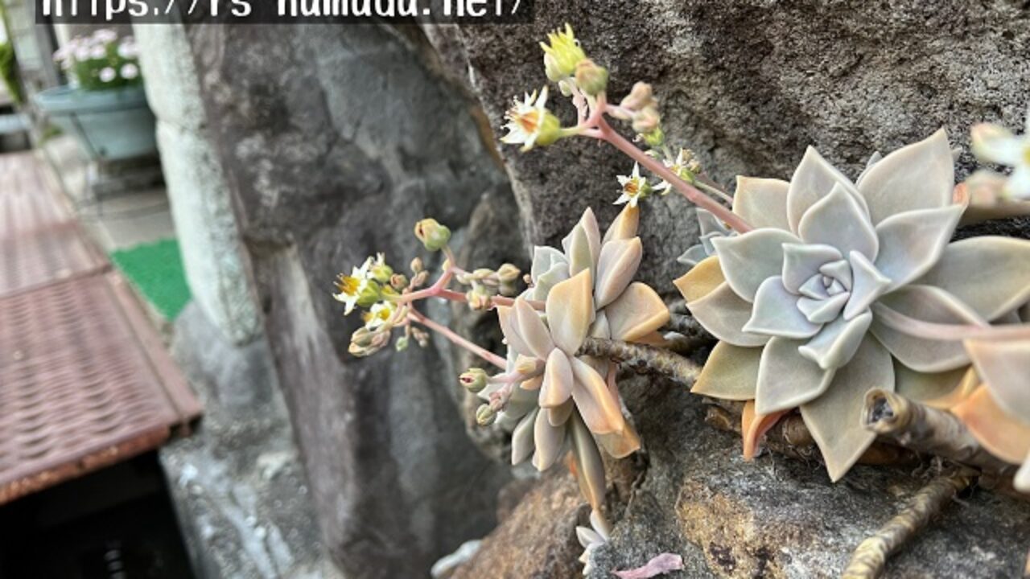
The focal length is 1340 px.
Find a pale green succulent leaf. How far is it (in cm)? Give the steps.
Position in the image: (848, 407)
Edge pixels: (826, 469), (875, 339)
Span in the image = √((875 - 826)² + (469 - 339)²) = 139 px
Physical span ≈ 3.2 cm
Depth = focal length · physical span / span in the image = 1340 · 3.2 / 139 = 30.8 cm
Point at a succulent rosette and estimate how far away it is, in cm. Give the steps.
Position in the image: (558, 337)
Edge pixels: (548, 466), (591, 211)
Span in the image = √((591 - 548)² + (466 - 211)²) = 259 px
Physical span ≈ 6.6 cm
Depth = focal length · physical span / span in the image = 1340 · 6.6 / 259 = 34.1 cm
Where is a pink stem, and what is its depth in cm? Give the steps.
Position in the image: (672, 178)
Edge pixels: (598, 125), (750, 230)
Span in the image = √((750 - 598)² + (230 - 125)²) = 185 px
Physical span ≈ 4.4 cm
Depth = focal length · physical span / span in the image = 1340 · 4.4 / 185 = 31.9 cm
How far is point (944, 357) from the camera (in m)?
0.300
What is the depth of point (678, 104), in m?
0.381
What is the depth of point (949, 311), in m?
0.298
